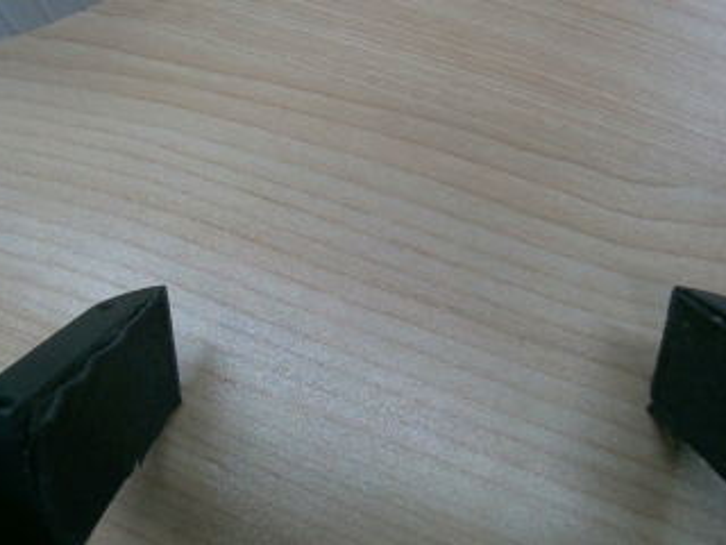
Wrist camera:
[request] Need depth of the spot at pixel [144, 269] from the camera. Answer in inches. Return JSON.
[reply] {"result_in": 4.3}
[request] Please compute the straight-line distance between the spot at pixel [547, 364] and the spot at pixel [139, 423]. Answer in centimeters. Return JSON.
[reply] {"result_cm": 7.4}
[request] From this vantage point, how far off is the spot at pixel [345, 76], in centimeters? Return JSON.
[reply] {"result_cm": 13.3}
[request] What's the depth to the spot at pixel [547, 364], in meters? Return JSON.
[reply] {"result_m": 0.097}
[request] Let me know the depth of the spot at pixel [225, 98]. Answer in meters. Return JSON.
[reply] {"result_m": 0.130}
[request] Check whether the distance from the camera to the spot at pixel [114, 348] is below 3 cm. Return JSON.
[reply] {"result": false}
